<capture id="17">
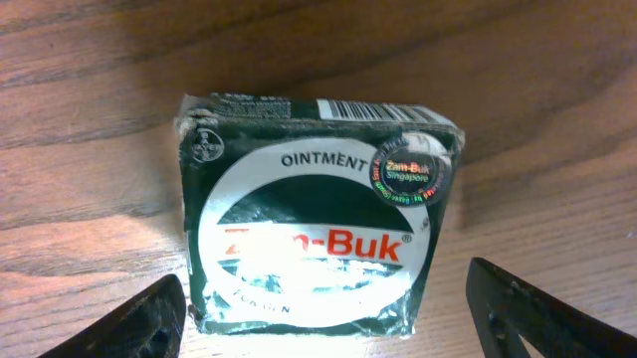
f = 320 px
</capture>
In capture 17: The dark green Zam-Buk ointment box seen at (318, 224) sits 7.8 centimeters from the camera.
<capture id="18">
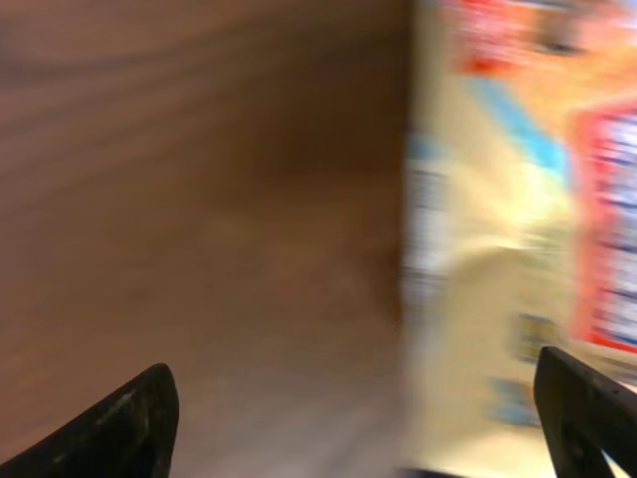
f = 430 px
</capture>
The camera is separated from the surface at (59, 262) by 20.4 centimeters.
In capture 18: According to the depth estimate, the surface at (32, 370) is 20.3 centimeters from the camera.
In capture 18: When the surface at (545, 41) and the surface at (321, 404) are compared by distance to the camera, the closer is the surface at (545, 41).
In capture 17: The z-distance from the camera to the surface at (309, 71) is 8.6 centimeters.
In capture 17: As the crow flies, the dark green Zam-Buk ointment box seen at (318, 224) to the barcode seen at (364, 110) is 3.0 centimeters.
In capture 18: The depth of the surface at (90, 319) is 20.2 centimeters.
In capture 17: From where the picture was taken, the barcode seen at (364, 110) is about 8.0 centimeters away.
